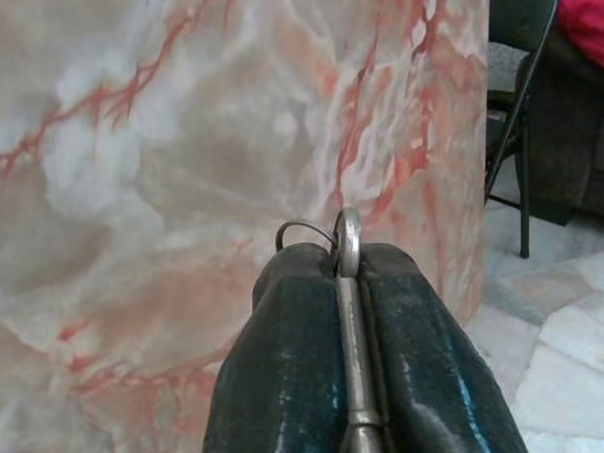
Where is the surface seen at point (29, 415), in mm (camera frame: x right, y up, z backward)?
(-157, -109, -273)

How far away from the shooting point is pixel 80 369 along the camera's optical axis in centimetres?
29.0

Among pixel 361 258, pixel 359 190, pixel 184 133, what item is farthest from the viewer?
pixel 359 190

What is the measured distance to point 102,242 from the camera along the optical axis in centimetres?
27.8

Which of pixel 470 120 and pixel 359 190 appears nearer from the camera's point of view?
pixel 359 190

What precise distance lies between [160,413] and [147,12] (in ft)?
0.887

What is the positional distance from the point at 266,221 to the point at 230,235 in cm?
3.8

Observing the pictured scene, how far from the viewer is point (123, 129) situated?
270mm

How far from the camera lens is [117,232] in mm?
285

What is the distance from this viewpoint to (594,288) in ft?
3.779

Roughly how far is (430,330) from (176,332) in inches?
11.90

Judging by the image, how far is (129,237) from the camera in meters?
0.291

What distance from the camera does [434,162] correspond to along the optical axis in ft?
1.889

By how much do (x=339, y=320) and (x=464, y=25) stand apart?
568 millimetres

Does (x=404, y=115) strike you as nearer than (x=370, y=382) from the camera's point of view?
No

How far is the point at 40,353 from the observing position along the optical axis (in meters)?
0.268

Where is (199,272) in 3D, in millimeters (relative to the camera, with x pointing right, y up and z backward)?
(-73, -33, -341)

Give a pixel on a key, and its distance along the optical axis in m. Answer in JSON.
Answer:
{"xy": [346, 238], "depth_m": 0.086}
